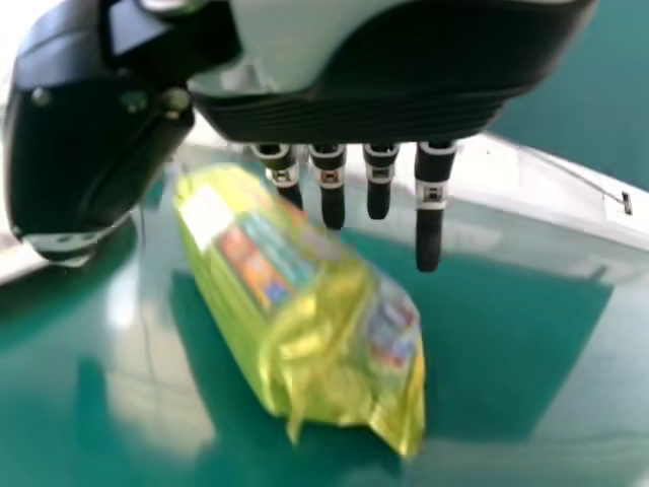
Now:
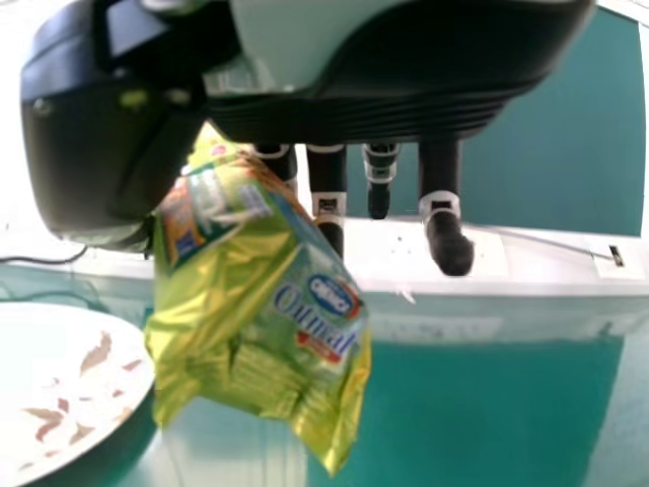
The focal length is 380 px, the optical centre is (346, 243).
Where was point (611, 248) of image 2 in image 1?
[624, 194]
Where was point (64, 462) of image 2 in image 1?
[7, 278]
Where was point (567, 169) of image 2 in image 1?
[597, 103]
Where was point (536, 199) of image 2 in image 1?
[560, 124]
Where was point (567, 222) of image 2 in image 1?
[585, 156]
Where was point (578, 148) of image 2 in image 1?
[612, 86]
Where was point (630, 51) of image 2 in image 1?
out of view
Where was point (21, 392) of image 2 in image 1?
out of view
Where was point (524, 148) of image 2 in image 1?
[559, 70]
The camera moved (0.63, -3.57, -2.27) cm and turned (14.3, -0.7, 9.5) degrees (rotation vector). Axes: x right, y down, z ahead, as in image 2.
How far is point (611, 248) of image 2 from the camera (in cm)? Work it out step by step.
In image 1: (624, 194)
Lens distortion: too large to triangulate
Depth by eye ≈ 63.1 cm
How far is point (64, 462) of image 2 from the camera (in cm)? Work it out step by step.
In image 1: (7, 278)
Lens distortion: too large to triangulate
Depth by eye ≈ 11.8 cm
